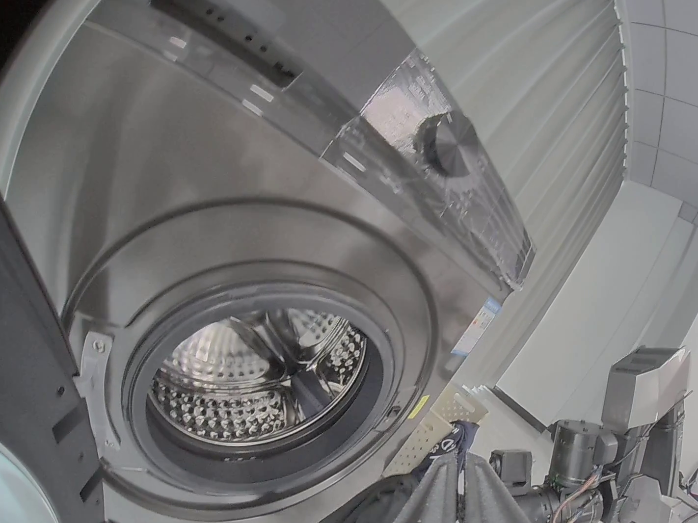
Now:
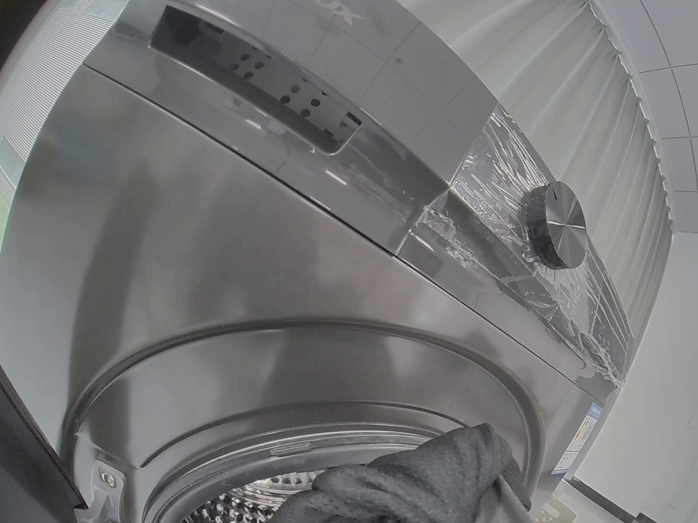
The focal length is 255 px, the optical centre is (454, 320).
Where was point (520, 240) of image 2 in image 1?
[415, 152]
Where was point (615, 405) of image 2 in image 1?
[538, 326]
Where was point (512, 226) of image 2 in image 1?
[410, 141]
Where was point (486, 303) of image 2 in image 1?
[386, 196]
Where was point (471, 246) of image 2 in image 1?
[376, 154]
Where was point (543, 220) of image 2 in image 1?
[435, 138]
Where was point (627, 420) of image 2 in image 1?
[548, 340]
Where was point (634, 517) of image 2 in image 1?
[546, 427]
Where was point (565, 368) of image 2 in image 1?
[457, 259]
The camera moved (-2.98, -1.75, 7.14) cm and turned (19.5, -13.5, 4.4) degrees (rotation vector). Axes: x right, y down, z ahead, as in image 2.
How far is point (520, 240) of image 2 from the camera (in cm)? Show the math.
Match in image 1: (415, 152)
Lens distortion: too large to triangulate
Depth by eye ≈ 14.4 cm
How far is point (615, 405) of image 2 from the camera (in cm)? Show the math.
Match in image 1: (538, 326)
Lens distortion: too large to triangulate
Depth by eye ≈ 200.6 cm
